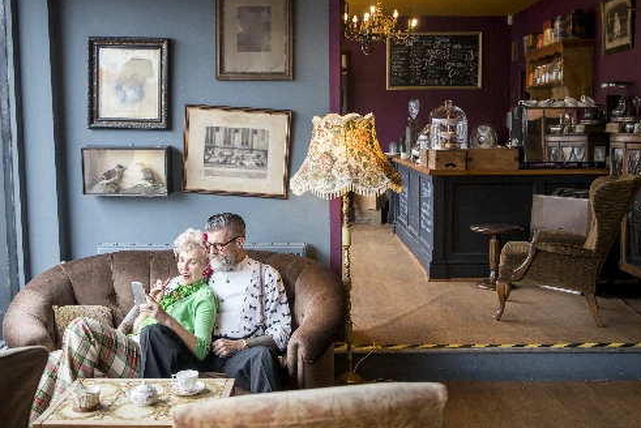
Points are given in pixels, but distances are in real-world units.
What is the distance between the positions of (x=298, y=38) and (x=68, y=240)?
5.86 ft

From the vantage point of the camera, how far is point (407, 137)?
9.76 m

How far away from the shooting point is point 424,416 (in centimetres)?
180

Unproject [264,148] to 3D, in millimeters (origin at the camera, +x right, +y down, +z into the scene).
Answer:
(-321, -376, 4412)

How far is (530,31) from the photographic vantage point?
1007cm

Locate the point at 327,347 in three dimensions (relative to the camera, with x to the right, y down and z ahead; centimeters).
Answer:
(3, 61, 356)

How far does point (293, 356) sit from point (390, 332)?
161 cm

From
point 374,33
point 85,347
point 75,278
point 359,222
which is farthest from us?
point 359,222

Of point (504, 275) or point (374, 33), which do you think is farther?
point (374, 33)

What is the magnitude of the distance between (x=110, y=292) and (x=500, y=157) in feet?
11.7

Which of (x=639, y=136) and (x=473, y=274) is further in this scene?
(x=473, y=274)

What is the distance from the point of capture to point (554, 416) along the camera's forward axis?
13.1 feet

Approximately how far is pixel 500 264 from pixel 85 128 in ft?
9.81

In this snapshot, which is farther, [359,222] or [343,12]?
[359,222]

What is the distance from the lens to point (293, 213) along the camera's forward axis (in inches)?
177

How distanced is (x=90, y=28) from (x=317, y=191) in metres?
1.68

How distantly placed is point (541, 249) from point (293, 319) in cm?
210

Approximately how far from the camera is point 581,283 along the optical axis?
5206 mm

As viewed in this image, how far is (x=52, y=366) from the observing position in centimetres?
338

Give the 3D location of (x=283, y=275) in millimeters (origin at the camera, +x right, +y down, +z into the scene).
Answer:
(-194, 329, 4104)

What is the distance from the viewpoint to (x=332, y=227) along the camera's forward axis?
177 inches

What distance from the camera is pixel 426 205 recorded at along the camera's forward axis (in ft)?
22.8

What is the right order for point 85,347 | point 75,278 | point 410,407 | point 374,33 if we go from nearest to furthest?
1. point 410,407
2. point 85,347
3. point 75,278
4. point 374,33
